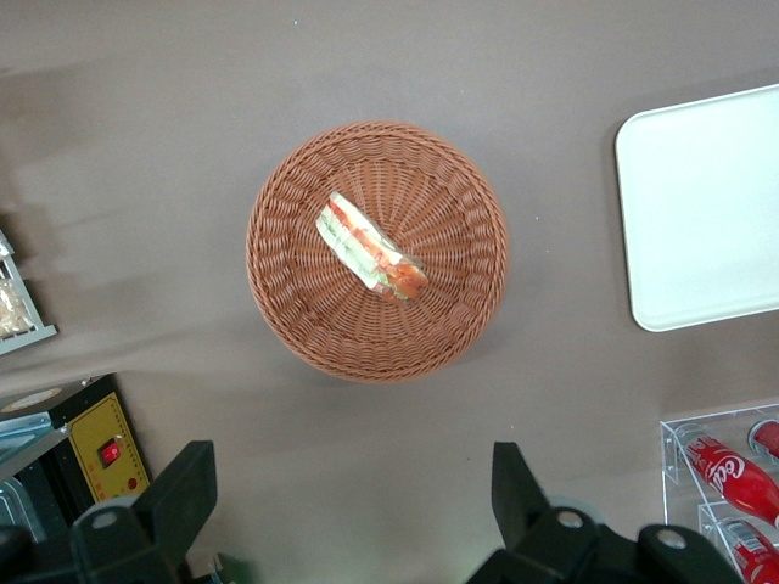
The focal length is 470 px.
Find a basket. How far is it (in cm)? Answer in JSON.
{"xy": [409, 181], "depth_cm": 55.5}
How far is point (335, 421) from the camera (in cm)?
62.7
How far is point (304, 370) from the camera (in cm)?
61.3
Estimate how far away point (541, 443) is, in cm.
62.9
